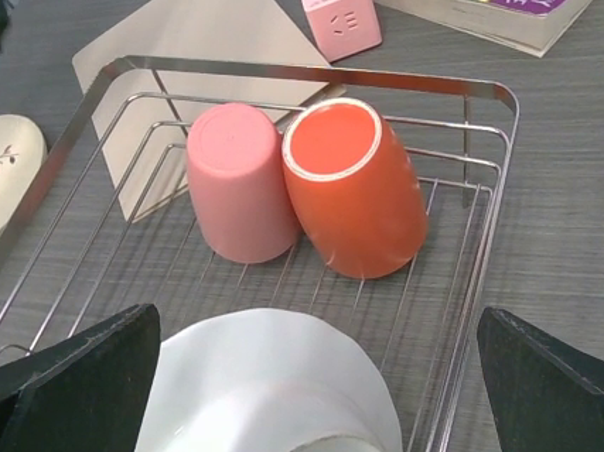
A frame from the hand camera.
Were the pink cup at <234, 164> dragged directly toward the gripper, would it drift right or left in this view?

Right.

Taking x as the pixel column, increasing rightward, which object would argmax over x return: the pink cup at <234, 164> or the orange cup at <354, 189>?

The orange cup.

